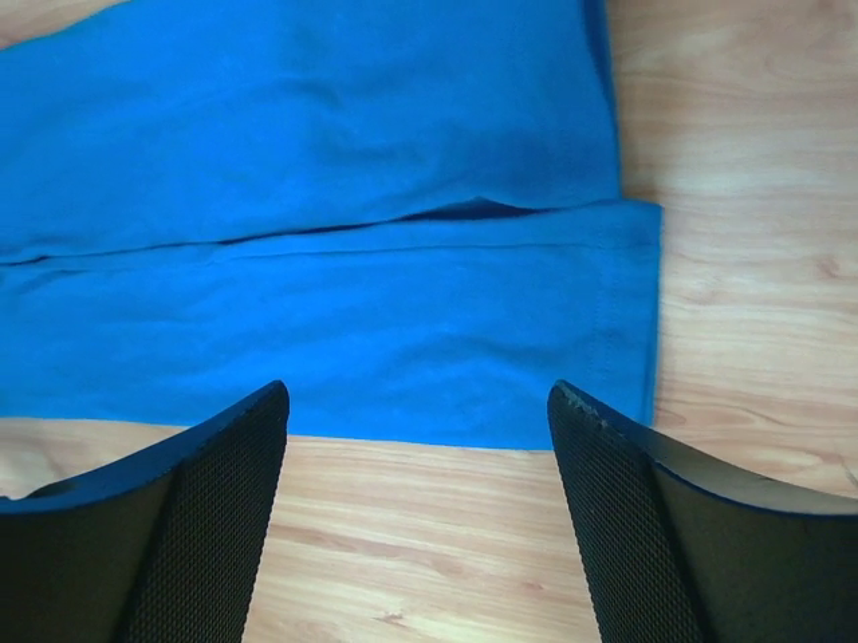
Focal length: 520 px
The gap from the gripper tips to the blue cloth near column 353, row 201 is around 10.0 centimeters.
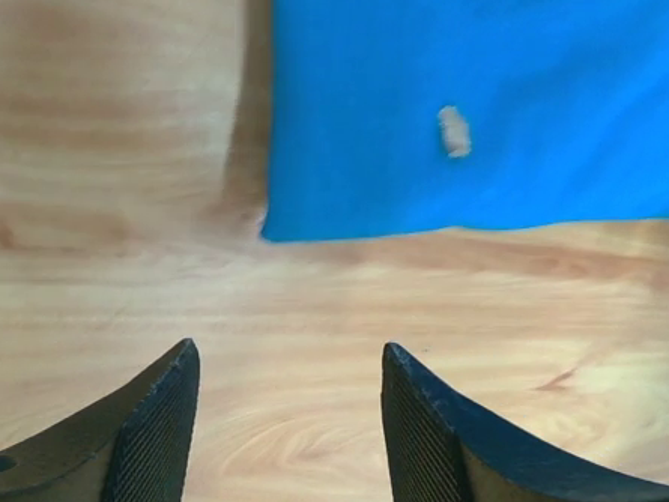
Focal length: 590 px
The gap from the gripper tips to the blue cloth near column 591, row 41 is around 15.5 centimeters.
